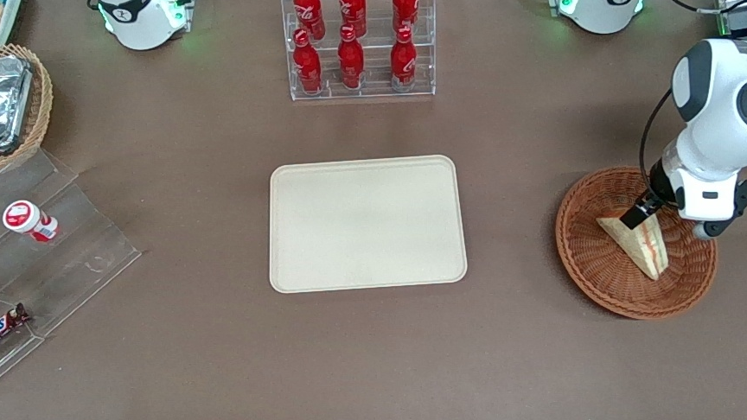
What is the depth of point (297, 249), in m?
1.10
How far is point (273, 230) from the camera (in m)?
1.12
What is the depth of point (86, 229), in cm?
114.4
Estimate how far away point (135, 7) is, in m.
1.20
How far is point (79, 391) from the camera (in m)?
1.02
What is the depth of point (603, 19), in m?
1.24
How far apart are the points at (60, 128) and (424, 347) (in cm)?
90.7
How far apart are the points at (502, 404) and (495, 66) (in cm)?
69.8
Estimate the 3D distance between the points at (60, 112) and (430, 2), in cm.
86.7
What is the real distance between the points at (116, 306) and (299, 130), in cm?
50.3
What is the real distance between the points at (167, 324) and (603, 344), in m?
0.81
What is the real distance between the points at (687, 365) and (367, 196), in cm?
65.6
